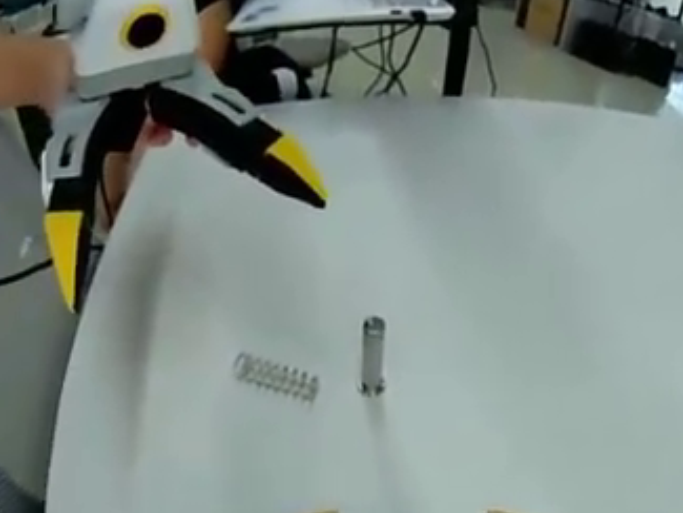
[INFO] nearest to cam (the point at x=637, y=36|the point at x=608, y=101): the point at x=608, y=101
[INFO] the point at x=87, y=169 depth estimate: 19.8 centimeters
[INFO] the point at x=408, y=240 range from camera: 36.8 centimeters
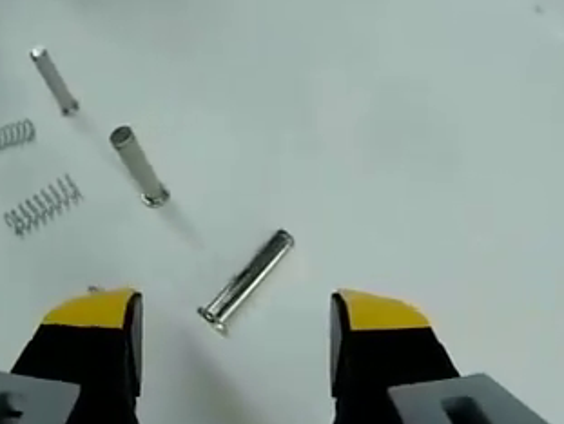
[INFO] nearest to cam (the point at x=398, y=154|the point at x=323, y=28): the point at x=398, y=154
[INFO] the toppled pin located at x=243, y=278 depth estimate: 18.7 centimeters
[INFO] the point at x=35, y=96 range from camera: 25.3 centimeters
